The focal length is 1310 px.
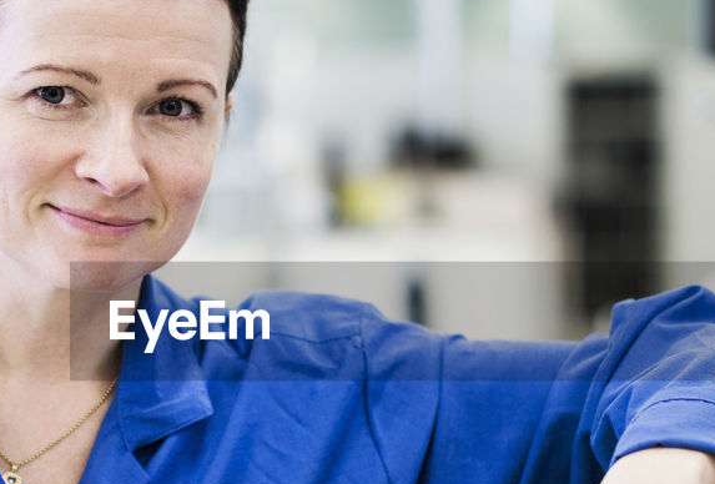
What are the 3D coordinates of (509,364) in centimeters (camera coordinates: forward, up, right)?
(116, -11, 13)

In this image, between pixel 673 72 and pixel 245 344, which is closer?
pixel 245 344

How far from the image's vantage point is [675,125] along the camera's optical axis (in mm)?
6486

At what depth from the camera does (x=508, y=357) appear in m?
1.16

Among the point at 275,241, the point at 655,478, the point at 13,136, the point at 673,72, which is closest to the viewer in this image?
the point at 655,478

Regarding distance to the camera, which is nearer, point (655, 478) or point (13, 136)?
point (655, 478)

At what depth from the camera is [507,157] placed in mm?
7046

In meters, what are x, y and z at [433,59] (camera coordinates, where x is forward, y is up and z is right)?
(8.16, 1.12, 0.46)

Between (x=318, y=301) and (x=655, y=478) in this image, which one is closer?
(x=655, y=478)

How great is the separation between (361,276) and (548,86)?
2.41m

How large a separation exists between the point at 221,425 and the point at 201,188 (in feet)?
0.69

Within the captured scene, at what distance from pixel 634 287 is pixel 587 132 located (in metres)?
0.84

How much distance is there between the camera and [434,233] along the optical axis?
6.10m

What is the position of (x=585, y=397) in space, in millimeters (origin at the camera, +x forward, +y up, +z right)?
(1116, -132, 194)

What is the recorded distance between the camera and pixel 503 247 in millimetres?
6034

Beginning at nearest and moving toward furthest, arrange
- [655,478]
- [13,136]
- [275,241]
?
[655,478] < [13,136] < [275,241]

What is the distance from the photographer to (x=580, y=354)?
3.76ft

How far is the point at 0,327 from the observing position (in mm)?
1182

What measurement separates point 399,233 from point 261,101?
121cm

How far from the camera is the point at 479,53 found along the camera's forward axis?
540 inches

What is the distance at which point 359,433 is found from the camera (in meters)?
1.15

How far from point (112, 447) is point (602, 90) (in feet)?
19.7

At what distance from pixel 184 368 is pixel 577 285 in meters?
6.02
